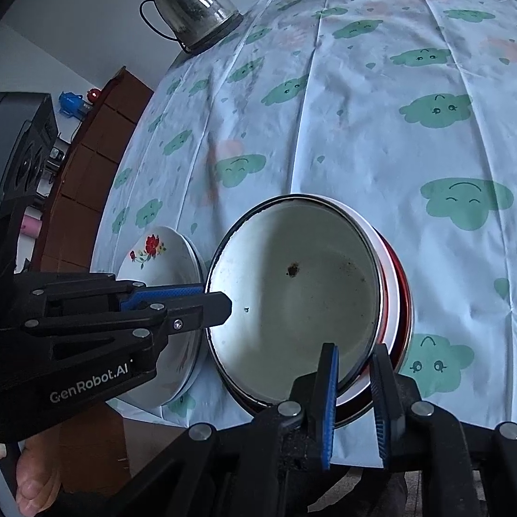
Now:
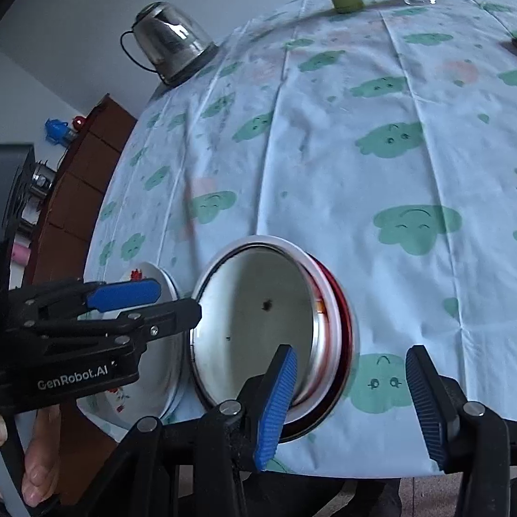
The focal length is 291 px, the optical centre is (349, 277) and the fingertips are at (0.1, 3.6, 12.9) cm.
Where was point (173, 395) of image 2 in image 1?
[191, 371]
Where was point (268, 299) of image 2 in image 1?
[294, 264]
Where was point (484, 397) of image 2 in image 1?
out of view
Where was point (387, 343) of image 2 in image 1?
[433, 323]
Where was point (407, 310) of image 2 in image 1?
[457, 289]
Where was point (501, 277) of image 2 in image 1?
out of view
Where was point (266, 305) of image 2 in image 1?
[291, 270]
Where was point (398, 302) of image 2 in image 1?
[447, 279]
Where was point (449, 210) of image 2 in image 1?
[500, 186]
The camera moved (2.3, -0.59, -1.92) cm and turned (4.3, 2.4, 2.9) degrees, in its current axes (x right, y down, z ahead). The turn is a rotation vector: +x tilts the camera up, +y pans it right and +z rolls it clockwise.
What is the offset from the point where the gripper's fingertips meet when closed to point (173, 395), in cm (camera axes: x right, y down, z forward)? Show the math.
Same point in image 1: (191, 371)
Lens distortion: too large to triangulate
Depth ~ 21.0 cm
Right of the camera ~ -15.7 cm
Down from the camera ~ 10.5 cm
From the fingertips = (right, down, depth) - fingertips = (-15.7, 10.5, 21.0) - (0.1, 3.6, 12.9) = (-15.8, 6.9, 8.1) cm
Is that point where the fingertips would close? no
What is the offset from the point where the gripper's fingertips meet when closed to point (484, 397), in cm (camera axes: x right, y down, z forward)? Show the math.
Same point in image 1: out of view, so can't triangulate
Depth ~ 17.5 cm
Right of the camera ~ 9.4 cm
Down from the camera ~ 8.3 cm
From the fingertips = (right, down, depth) - fingertips = (9.4, 8.3, 17.5) - (0.1, 3.6, 12.9) = (9.3, 4.7, 4.6) cm
Is that point where the fingertips would close? no
